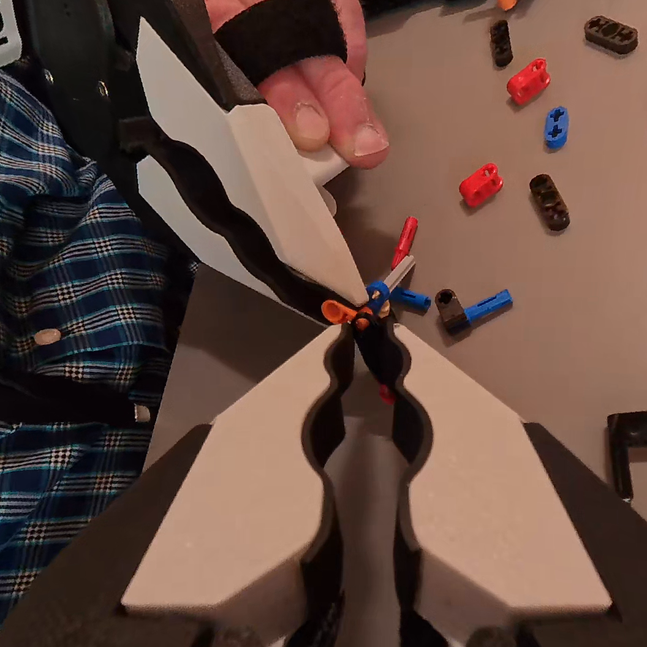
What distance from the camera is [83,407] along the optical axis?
0.225 m

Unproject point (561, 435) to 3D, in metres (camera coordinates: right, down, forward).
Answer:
(0.070, 0.033, 0.135)

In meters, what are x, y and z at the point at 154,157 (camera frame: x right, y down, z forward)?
(-0.056, -0.055, 0.183)

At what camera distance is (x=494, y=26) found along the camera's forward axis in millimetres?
222

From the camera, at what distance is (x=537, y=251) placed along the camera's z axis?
0.549ft

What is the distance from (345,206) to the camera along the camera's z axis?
0.761 feet

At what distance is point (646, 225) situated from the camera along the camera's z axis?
0.490 feet

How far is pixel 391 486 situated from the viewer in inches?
6.22

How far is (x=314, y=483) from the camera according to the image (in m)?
0.079

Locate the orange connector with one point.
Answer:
(332, 310)

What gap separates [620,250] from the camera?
150 millimetres
